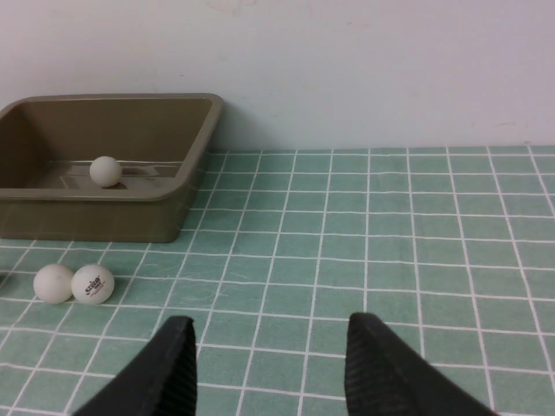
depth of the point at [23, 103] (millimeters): 699
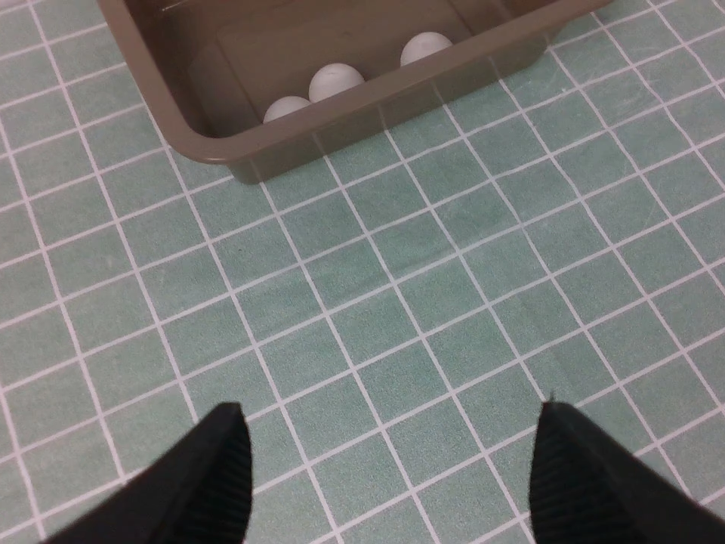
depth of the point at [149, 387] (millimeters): 406
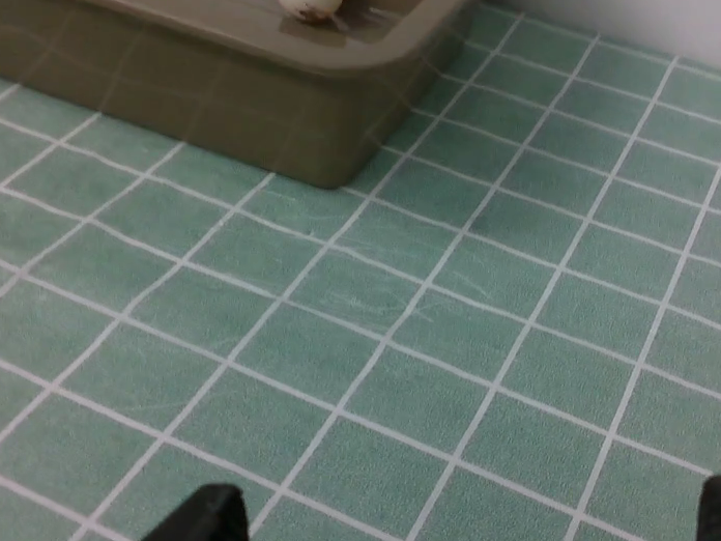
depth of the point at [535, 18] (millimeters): 586
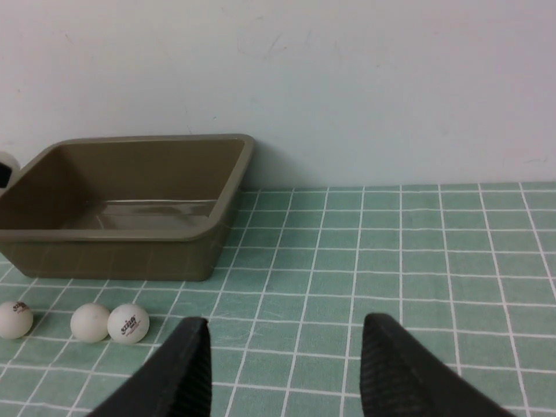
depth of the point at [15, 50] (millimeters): 695
